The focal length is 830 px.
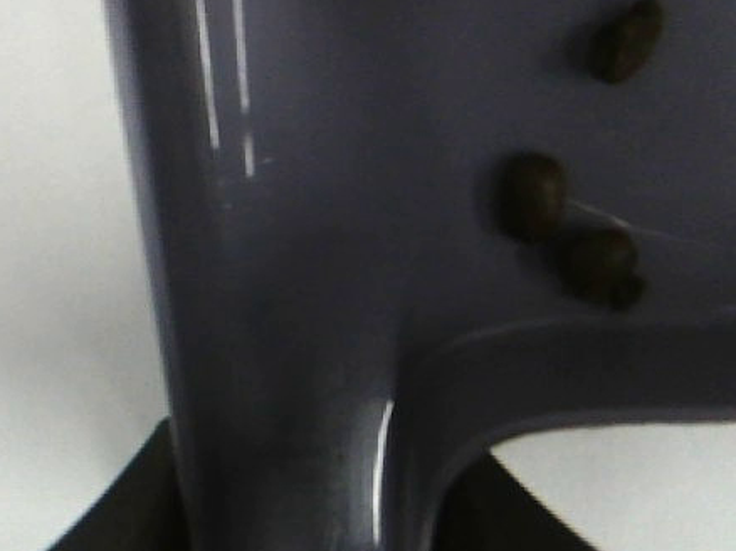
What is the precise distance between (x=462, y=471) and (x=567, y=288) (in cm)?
5.2

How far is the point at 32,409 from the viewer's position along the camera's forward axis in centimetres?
15.1

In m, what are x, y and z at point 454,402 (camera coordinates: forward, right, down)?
(0.146, 0.015, 0.022)

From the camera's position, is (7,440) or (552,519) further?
(7,440)

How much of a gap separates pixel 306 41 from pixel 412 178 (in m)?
0.028

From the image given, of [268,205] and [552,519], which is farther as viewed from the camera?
[268,205]

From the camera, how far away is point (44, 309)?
0.142 metres

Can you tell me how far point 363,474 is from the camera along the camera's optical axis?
0.152m

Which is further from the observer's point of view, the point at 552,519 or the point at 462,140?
the point at 462,140

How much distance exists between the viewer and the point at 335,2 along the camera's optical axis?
0.127m

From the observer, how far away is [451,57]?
130 mm

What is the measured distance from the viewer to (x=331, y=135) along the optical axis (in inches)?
5.27

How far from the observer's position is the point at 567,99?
0.434ft

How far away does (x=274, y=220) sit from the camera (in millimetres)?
139

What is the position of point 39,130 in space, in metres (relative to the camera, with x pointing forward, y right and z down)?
(0.128, -0.052, -0.023)

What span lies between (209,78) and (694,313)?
0.089m

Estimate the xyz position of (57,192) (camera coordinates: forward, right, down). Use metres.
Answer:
(0.133, -0.051, -0.014)

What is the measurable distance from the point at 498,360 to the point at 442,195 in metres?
0.030

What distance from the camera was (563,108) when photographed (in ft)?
0.436

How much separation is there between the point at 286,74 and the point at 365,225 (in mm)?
28
